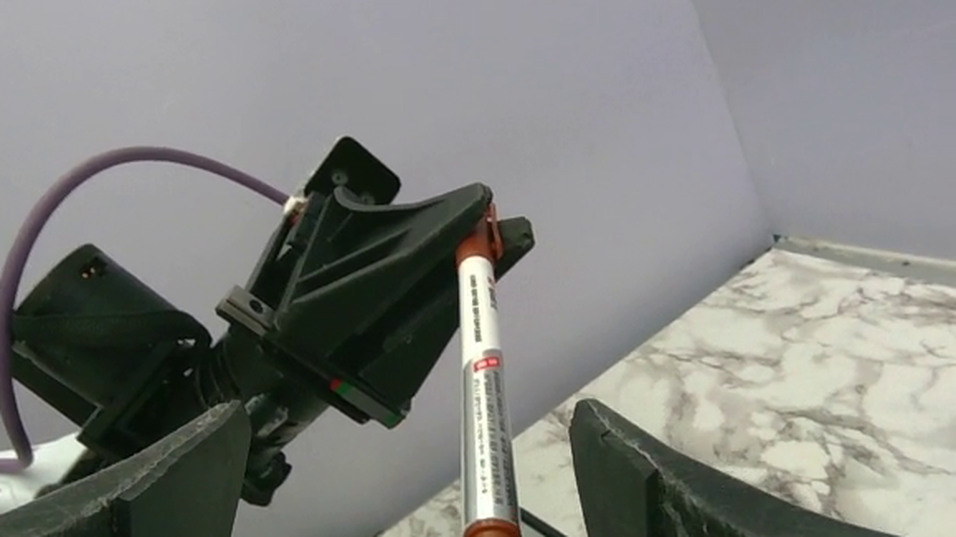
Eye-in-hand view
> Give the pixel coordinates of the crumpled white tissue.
Not in view
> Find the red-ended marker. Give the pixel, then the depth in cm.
(484, 394), 13.4 centimeters
